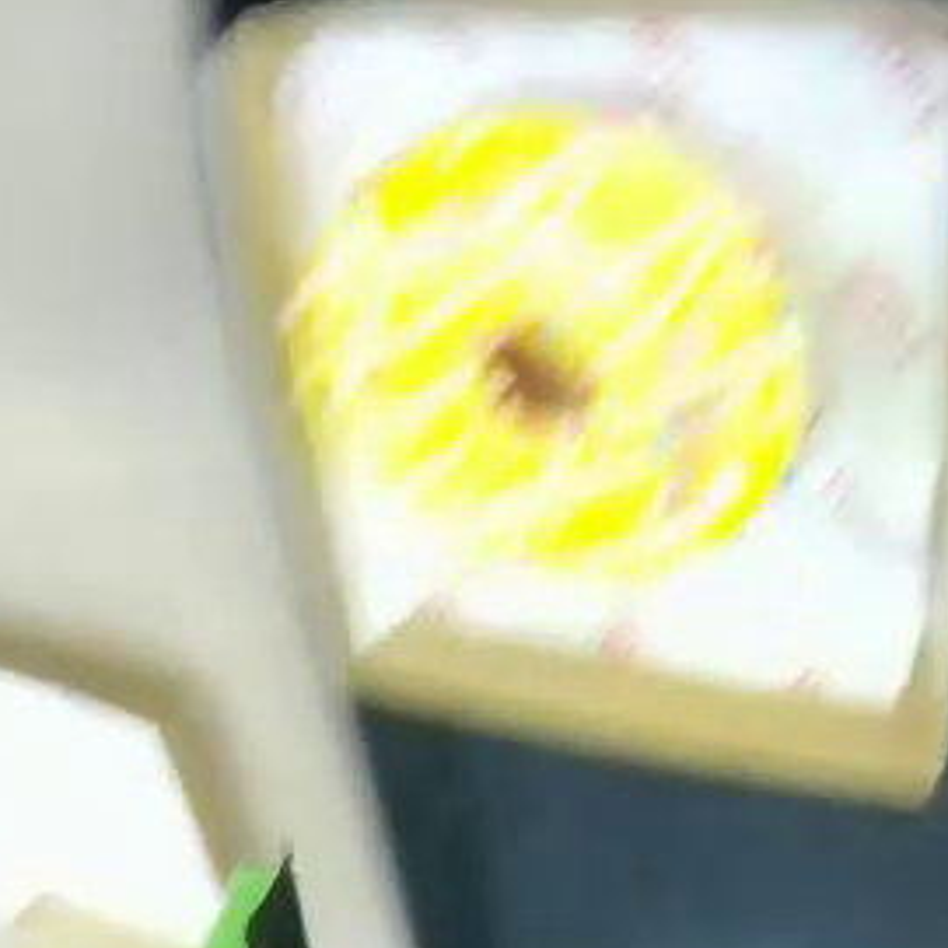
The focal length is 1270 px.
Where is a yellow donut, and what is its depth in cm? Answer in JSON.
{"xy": [540, 323], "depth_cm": 21.3}
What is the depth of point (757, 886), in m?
0.31
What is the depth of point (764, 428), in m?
0.21
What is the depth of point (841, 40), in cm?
17.9
